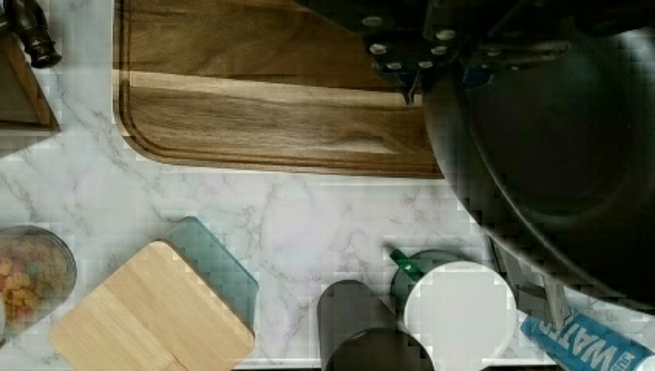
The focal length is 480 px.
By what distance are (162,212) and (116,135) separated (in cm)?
9.0

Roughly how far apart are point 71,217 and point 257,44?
0.833 ft

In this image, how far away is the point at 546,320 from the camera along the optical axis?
18.54 inches

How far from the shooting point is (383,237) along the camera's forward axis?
52.8 cm

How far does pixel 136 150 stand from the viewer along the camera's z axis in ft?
1.566

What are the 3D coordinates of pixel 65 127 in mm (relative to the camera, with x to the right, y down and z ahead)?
(-267, -53, 474)

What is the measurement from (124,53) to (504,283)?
0.429 m

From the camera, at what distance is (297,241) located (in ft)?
1.678

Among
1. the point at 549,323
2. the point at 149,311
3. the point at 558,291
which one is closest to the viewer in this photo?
the point at 149,311

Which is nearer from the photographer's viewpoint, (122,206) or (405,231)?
(122,206)

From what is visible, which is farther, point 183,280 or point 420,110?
point 420,110

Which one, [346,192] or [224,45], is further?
[346,192]

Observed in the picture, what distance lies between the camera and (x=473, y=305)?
1.483 feet

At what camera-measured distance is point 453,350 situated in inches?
17.89

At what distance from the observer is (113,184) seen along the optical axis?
482mm

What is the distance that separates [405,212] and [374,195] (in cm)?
4.1

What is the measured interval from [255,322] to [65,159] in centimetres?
25.3

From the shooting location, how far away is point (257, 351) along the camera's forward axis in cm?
51.4

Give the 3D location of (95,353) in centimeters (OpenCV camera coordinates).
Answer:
(-17.0, 12.2, 33.9)

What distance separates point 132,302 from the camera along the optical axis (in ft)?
1.102

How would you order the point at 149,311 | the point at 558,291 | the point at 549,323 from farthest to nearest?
the point at 549,323 → the point at 558,291 → the point at 149,311

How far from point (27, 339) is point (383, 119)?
1.388ft

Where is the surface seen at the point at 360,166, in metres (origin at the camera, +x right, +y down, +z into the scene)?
(0.028, -0.016, 0.508)
